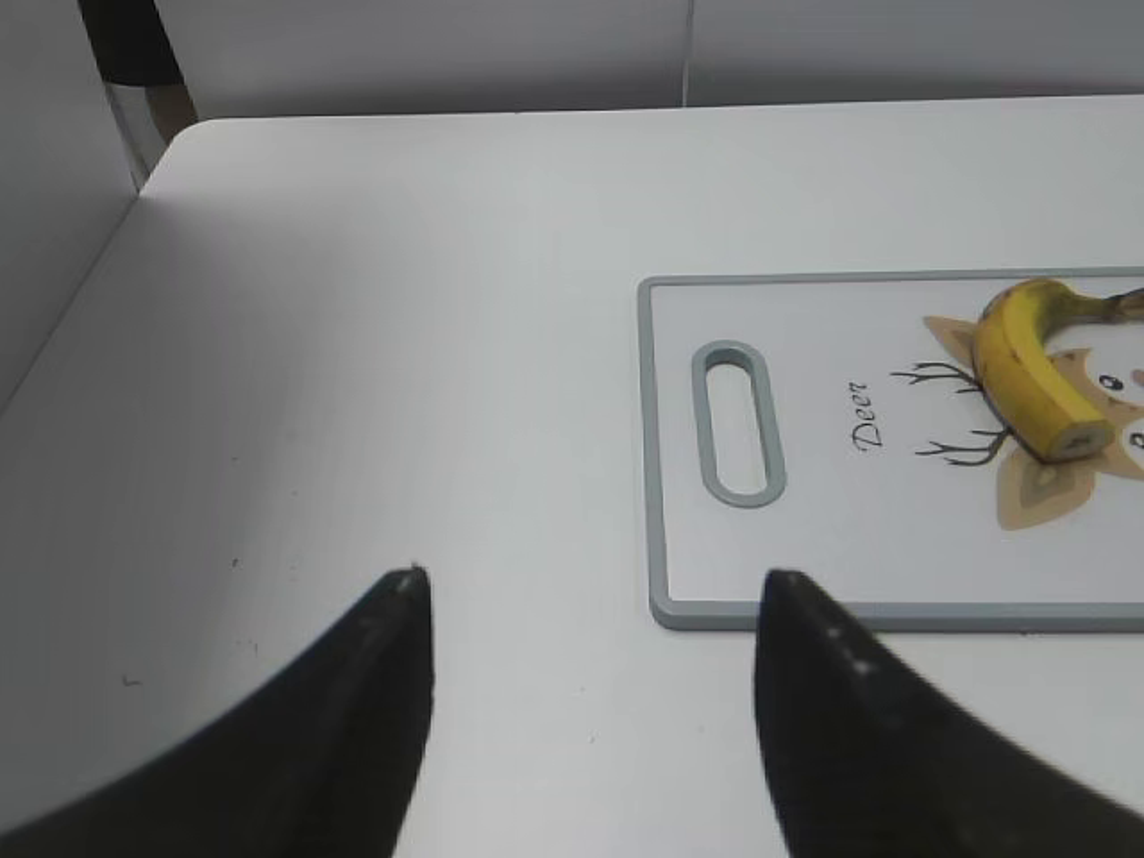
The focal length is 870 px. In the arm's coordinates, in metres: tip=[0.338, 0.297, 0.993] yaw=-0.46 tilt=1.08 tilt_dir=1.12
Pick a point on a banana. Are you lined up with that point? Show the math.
Banana: at (1046, 412)
Where the gripper would land, going straight down: below the picture
Error right in the picture ≈ 0.214 m
Error up in the picture ≈ 0.215 m
Picture right, in the arm's axes = (cos(yaw), sin(yaw)) = (cos(-0.46), sin(-0.46)) = (0.896, -0.444)
Picture up, in the arm's axes = (-sin(yaw), cos(yaw)) = (0.444, 0.896)
Move = error right · picture right + error up · picture up = 0.214 · (0.896, -0.444) + 0.215 · (0.444, 0.896) = (0.287, 0.098) m
New position = tip + move = (0.338, 0.297) + (0.287, 0.098) = (0.625, 0.395) m
Length of the move = √(0.287² + 0.098²) = 0.303 m
Lined up (within 0.02 m)? 0.303 ≥ 0.02, so no
